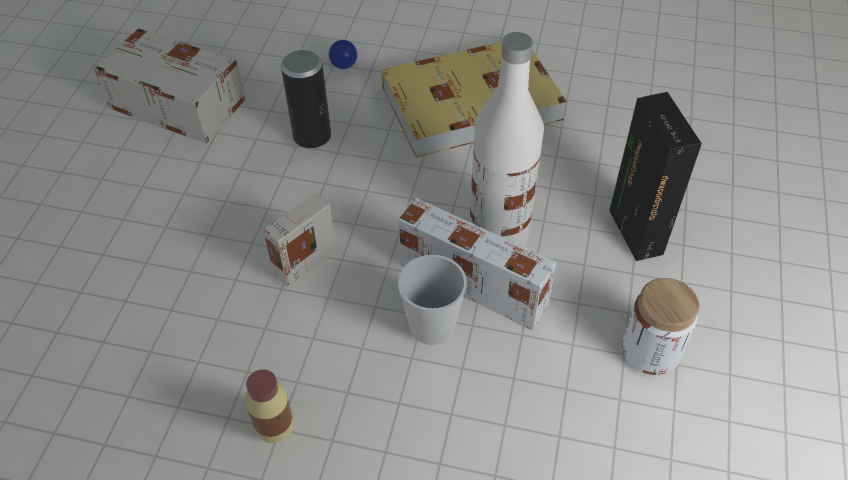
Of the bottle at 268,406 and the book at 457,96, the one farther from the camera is the book.
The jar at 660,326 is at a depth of 893mm.
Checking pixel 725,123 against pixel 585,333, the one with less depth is pixel 585,333.
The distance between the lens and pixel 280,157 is 1180mm.
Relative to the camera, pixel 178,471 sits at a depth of 899mm.
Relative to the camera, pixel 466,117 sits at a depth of 1177mm.
